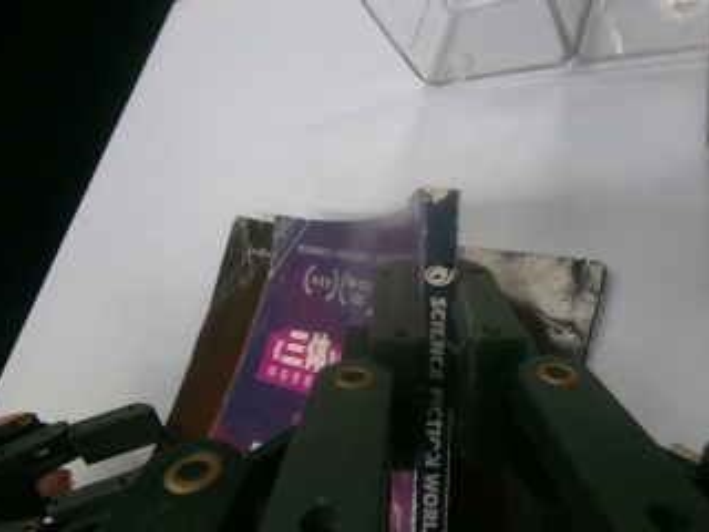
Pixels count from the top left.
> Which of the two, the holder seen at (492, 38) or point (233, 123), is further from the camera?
point (233, 123)
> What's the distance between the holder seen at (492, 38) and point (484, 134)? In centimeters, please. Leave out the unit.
5.5
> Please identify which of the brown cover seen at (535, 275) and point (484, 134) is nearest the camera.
brown cover seen at (535, 275)
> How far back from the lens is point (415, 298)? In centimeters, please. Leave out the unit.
9.1
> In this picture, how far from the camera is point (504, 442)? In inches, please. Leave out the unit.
3.1
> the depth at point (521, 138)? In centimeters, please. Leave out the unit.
21.0
